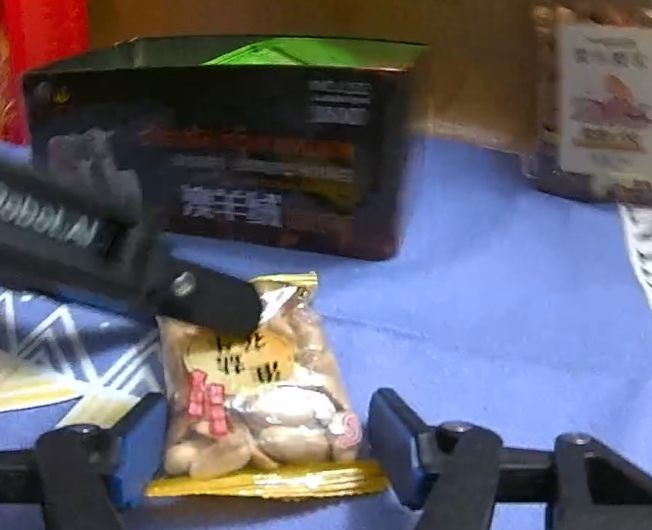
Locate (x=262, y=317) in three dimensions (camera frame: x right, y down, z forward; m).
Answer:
(-0.019, 0.015, 0.162)

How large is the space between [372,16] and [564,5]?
16.3 centimetres

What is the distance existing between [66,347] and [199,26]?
1.127 ft

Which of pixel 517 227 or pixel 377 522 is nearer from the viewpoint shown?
pixel 377 522

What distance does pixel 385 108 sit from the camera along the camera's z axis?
209mm

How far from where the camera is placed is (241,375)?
0.459 ft

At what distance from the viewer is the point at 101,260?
4.03 inches

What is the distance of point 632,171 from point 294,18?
0.277 m

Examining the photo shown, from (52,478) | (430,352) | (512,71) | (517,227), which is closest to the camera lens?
(52,478)

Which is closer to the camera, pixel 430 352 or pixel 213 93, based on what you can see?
pixel 430 352

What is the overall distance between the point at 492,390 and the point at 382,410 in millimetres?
62

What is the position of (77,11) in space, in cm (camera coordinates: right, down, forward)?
(-21.3, -22.7, 41.3)

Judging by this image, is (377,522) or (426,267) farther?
(426,267)

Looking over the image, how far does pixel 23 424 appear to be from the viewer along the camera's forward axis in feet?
0.507

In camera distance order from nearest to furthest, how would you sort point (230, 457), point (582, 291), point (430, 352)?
1. point (230, 457)
2. point (430, 352)
3. point (582, 291)

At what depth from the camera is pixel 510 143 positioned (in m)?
0.397

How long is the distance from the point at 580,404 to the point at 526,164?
9.11 inches

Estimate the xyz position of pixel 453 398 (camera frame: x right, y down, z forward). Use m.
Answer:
(0.040, 0.041, 0.164)

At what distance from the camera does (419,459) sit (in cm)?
9.4

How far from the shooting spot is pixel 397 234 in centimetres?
24.0

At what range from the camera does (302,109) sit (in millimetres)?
217

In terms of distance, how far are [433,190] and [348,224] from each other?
0.094 meters

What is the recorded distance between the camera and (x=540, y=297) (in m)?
0.214
